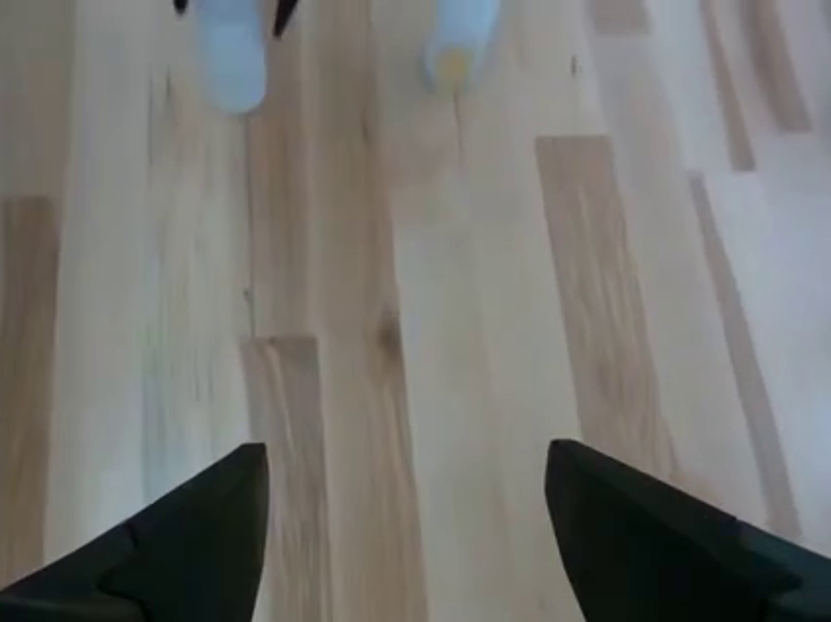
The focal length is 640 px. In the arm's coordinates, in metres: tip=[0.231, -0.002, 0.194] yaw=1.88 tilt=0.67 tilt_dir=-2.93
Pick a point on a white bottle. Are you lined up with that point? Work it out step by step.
White bottle: pixel (231, 36)
Spot straight below the gripper: (342, 537)
Offset right in the picture ≈ -0.057 m
Offset up in the picture ≈ 0.228 m
Picture right, in the arm's axes = (cos(yaw), sin(yaw)) = (cos(1.88), sin(1.88)) = (-0.304, 0.953)
Picture up, in the arm's axes = (-sin(yaw), cos(yaw)) = (-0.953, -0.304)
Move = offset right × picture right + offset up × picture up = -0.057 × (-0.304, 0.953) + 0.228 × (-0.953, -0.304) = (-0.200, -0.124) m
Goal = tip + move = (0.231, -0.002) + (-0.200, -0.124) = (0.031, -0.126) m
Length of the move = √((-0.200)² + (-0.124)²) = 0.235 m
Lined up (within 0.02 m)? 0.235 ≥ 0.02, so no
